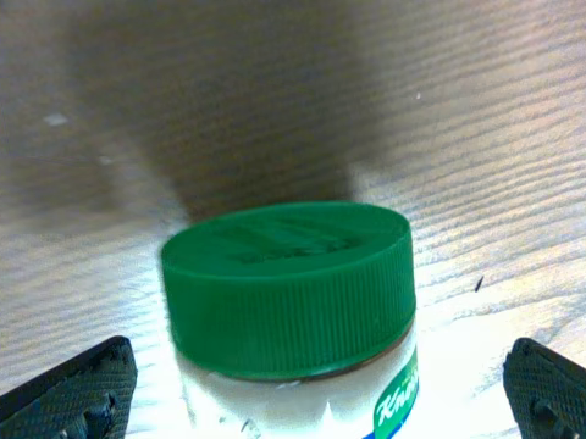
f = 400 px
Along the viewing direction, how far away is the surface at [332, 404] (inches)? Reply in plain English. Answer: Around 3 inches.
Please report the distance between the lens and the surface at [90, 378]. Measure in inches. Reply in plain English. Answer: Roughly 3 inches.
how far is the surface at [147, 135] from the surface at [332, 404] in real life
Measure in inches. Reply in plain English. Answer: 4 inches
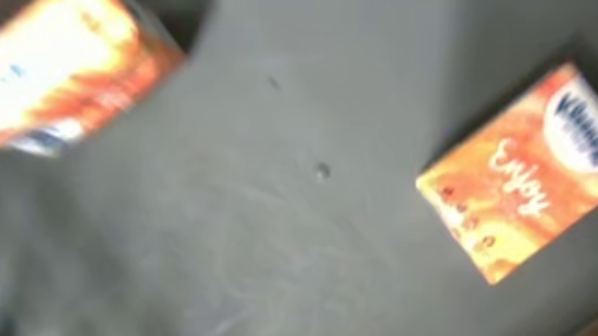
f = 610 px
Along the viewing direction, how far away is the surface at [39, 143] (inches)? Reply in plain English. Answer: Around 10 inches.
Please report the distance between the lens and the surface at [546, 251]. Measure in inches. Reply in plain English. Answer: Roughly 10 inches.
how far is the surface at [335, 12] from the surface at [546, 251] in real life
Measure in inches. Reply in plain English. Answer: 5 inches
